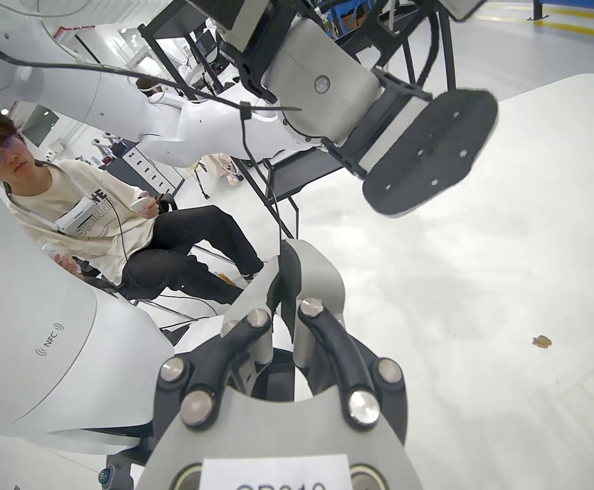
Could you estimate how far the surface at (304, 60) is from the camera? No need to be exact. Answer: 11 cm.
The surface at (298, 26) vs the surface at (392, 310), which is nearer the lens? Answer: The surface at (298, 26).
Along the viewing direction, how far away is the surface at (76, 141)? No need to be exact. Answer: 327 cm.
